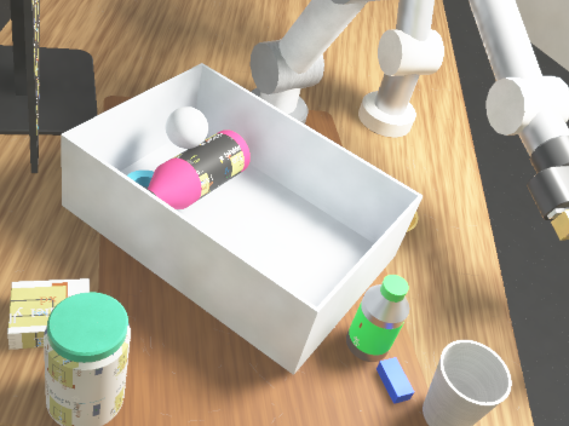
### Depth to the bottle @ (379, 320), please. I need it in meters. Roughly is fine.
0.78

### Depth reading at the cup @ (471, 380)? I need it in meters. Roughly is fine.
0.80

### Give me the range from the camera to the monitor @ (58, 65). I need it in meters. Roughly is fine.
1.11

